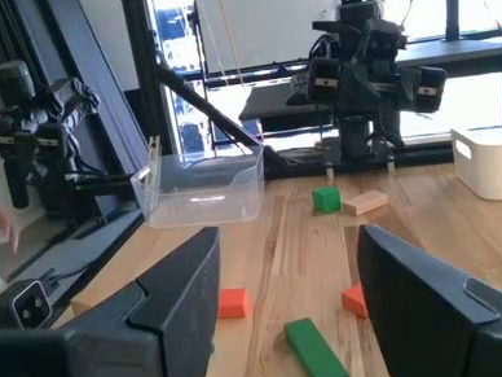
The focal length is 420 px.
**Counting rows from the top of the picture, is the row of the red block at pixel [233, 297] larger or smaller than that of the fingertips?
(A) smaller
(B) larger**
(B) larger

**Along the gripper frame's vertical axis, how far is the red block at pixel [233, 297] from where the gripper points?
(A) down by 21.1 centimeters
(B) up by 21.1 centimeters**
(A) down by 21.1 centimeters

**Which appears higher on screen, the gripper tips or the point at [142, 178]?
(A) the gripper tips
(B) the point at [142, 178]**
(B) the point at [142, 178]

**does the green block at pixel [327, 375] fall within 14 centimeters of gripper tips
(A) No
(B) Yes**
(A) No

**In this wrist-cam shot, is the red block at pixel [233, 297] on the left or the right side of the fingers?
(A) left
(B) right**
(A) left

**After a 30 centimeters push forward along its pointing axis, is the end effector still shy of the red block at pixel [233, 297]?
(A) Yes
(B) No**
(B) No

